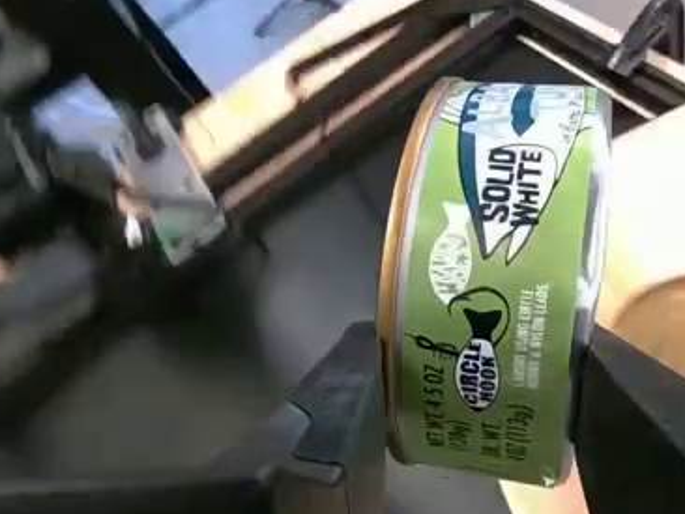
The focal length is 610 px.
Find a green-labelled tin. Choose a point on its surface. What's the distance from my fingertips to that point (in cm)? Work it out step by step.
Where the fingertips would meet: at (489, 351), depth ~ 10.9 cm
Green-labelled tin: at (491, 260), depth ~ 9.1 cm
Forward = object depth - fingertip depth = 9.1 - 10.9 = -1.8 cm
Right of the fingertips ~ -0.1 cm
Down from the fingertips ~ -1.7 cm
Distance = sqrt(forward**2 + right**2 + down**2) = sqrt((-1.8)**2 + (-0.1)**2 + (-1.7)**2) = 2.5 cm
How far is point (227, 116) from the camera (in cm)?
57.1
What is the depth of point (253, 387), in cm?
39.8
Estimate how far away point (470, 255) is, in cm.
9.2
